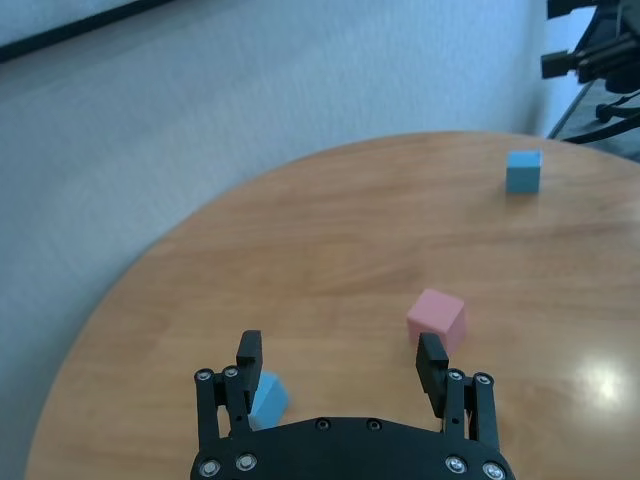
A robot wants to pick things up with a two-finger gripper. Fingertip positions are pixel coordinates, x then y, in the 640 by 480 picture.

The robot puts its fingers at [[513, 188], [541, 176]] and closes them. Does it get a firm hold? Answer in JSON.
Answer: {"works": false, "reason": "too_narrow"}

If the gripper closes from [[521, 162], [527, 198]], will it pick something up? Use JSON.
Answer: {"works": true}

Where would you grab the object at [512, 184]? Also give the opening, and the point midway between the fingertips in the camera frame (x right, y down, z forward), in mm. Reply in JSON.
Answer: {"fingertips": [[495, 180], [551, 178]], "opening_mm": 51, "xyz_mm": [210, -65, 394]}

